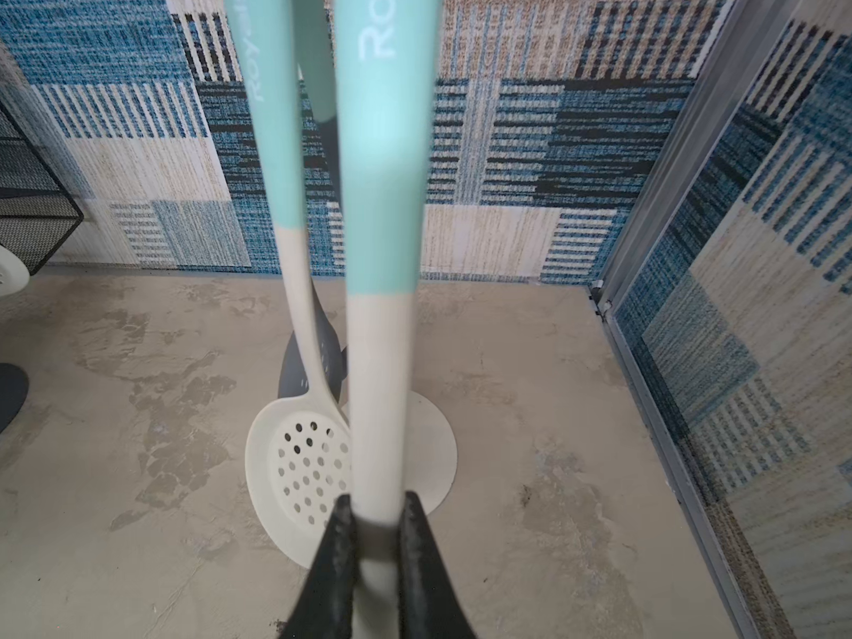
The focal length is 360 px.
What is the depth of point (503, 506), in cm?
34.8
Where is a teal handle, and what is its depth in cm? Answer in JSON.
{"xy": [386, 32], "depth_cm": 5.6}
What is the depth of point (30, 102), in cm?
45.9
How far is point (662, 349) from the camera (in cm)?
45.5
